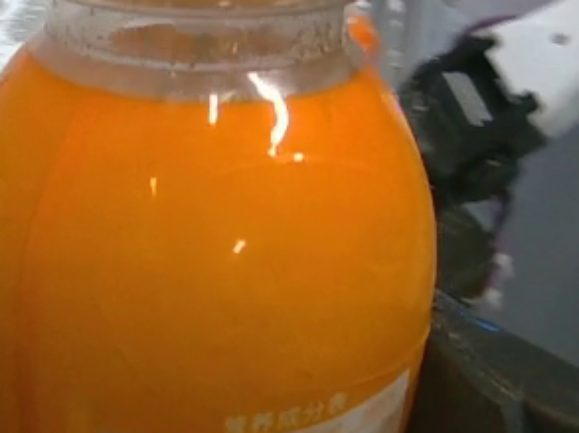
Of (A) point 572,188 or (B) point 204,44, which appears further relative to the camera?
(A) point 572,188

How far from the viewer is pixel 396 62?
690 mm

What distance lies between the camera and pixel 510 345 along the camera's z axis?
0.101m

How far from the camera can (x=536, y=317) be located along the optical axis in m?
0.610

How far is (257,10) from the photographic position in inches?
2.99

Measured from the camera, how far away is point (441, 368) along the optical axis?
0.098 m

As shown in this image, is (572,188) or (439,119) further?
(572,188)

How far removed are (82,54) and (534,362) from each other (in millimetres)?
63

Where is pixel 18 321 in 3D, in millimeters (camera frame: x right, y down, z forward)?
(-29, 11, 81)

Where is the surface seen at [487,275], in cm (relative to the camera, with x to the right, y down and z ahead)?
(14.4, 4.3, 59.9)

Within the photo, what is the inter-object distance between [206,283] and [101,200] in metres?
0.013

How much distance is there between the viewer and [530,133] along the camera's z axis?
474 mm

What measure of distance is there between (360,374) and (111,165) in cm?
3.5

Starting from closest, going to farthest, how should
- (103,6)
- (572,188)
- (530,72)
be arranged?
(103,6)
(530,72)
(572,188)

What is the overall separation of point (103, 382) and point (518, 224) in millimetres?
613

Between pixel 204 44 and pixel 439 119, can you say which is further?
pixel 439 119

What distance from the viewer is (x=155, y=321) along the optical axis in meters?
0.076

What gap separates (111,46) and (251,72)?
0.015 meters

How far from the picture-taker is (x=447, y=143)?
0.479m

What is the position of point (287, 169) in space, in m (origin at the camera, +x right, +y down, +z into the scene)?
(0.000, -0.005, 0.080)

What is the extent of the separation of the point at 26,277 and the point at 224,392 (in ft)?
0.077

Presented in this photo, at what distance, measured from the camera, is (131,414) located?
8.0 cm

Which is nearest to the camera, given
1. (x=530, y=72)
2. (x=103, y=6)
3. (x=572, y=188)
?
(x=103, y=6)
